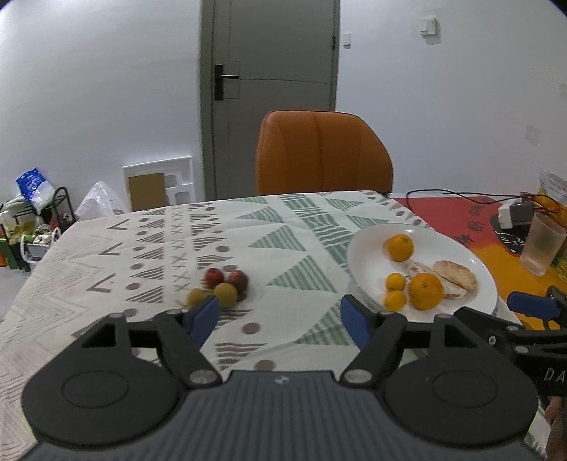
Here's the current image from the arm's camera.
Q: Could you estimate how far pixel [161, 162] is from the camera (centimeters)?
A: 149.6 centimetres
Q: Would pixel [172, 127] be more than 300 centimetres from the camera in this shot?
A: no
Q: Give the 3D distance separating pixel [357, 297] and pixel [172, 127]. Use centimeters.
A: 156.7 centimetres
Q: Can you see whether pixel [438, 282] or pixel [380, 401] is farther from the camera?
A: pixel [438, 282]
